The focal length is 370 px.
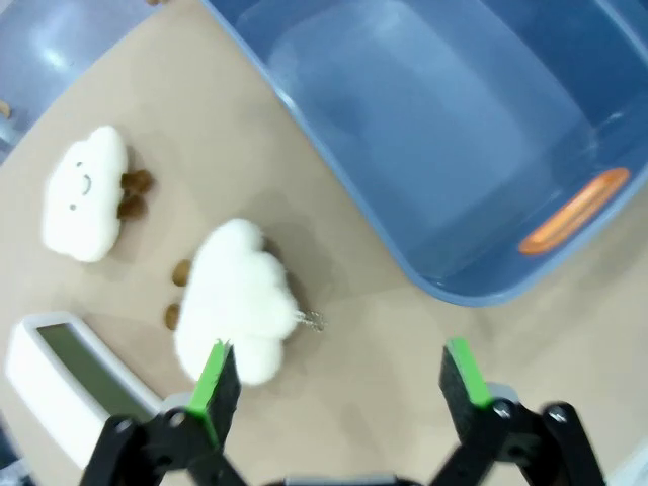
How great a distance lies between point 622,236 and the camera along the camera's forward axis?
0.213 metres

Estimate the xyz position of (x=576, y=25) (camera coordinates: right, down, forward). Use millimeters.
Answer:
(163, -143, 164)

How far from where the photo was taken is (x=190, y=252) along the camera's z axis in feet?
0.822

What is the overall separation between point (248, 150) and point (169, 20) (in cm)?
17.0

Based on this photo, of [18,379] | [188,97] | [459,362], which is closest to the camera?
[459,362]

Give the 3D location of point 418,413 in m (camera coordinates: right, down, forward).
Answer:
(0.063, 0.110, 0.223)

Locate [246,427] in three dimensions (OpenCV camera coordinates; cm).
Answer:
(-5.4, 12.6, 23.5)

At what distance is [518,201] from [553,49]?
11.9 centimetres

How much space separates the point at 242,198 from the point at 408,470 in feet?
0.732

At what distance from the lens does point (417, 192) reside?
0.228 metres

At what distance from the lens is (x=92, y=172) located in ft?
0.731

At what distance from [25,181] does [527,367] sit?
0.470 metres

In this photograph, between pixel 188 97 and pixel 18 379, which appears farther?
pixel 188 97

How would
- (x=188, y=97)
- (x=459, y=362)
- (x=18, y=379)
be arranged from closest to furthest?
(x=459, y=362), (x=18, y=379), (x=188, y=97)

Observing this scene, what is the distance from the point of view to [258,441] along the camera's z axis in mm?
233

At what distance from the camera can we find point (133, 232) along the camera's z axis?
0.258 m

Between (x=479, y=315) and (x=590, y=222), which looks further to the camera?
(x=479, y=315)

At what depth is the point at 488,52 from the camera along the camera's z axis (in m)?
0.229

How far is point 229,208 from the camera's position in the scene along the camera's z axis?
250 mm

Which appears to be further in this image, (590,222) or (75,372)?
(75,372)

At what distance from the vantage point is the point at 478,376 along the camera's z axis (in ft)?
0.349

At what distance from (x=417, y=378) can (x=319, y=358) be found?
0.066 metres

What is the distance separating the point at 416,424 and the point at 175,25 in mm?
380
